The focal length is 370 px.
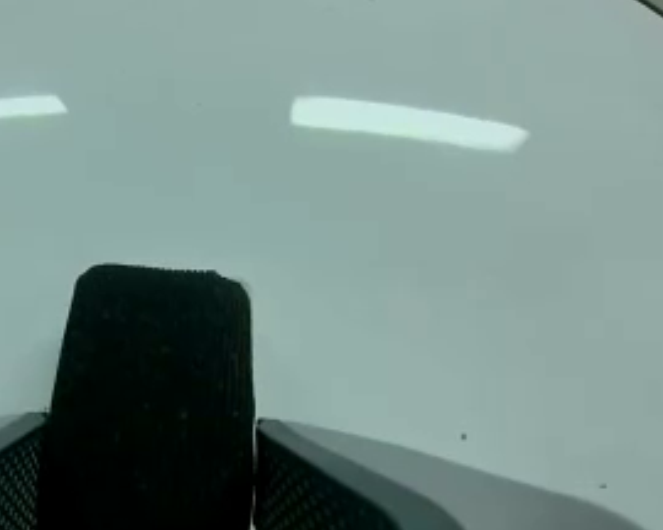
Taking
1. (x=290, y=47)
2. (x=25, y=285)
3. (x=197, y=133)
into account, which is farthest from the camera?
(x=290, y=47)

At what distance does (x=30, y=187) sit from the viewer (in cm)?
11.3

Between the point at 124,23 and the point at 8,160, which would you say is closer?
the point at 8,160

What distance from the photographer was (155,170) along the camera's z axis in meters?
0.13

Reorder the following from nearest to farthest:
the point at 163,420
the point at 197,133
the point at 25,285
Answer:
1. the point at 163,420
2. the point at 25,285
3. the point at 197,133

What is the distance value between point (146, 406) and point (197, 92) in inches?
5.43

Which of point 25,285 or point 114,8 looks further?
point 114,8

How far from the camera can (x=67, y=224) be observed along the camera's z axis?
11.3cm

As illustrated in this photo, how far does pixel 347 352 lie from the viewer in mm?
128

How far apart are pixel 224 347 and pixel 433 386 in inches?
3.05

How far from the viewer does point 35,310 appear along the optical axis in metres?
0.10

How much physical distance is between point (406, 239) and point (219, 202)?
7.2 centimetres

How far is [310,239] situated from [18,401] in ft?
0.39

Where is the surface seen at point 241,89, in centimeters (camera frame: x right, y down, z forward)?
(-3.6, -8.1, 15.9)

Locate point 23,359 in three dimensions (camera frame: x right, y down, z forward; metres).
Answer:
(-0.098, 0.034, 0.092)

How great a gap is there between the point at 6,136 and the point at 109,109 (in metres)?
0.05

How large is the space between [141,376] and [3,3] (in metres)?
0.28

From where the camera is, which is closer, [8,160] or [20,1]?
[8,160]

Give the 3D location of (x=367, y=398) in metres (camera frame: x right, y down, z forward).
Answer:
(0.013, 0.043, 0.125)

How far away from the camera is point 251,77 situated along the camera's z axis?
0.537 feet

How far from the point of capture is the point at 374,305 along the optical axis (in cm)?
13.7

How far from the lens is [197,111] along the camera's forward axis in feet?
0.49

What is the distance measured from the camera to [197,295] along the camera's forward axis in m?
0.09
